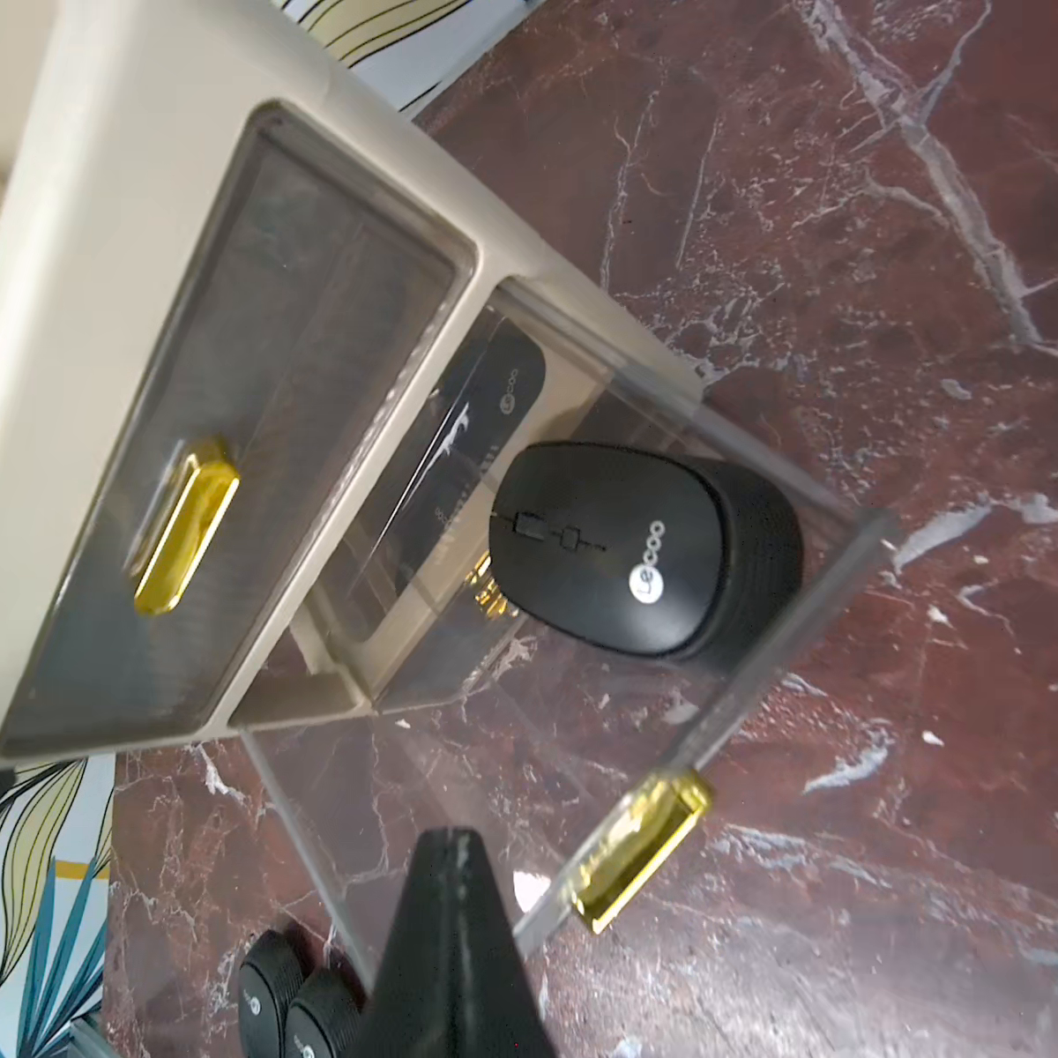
### How long is the black mouse located at column 649, row 548 at its longest point in centimetres? Reply in plain English.
About 9.5 cm.

### Tell me the distance from the viewpoint to the black mouse located at column 649, row 548. Report lengths in centimetres. Reply in plain English.
Around 16.3 cm.

### How far back from the lens is the gold handle located at column 197, row 494 in centimetres? Reply in plain English.
Close to 14.9 cm.

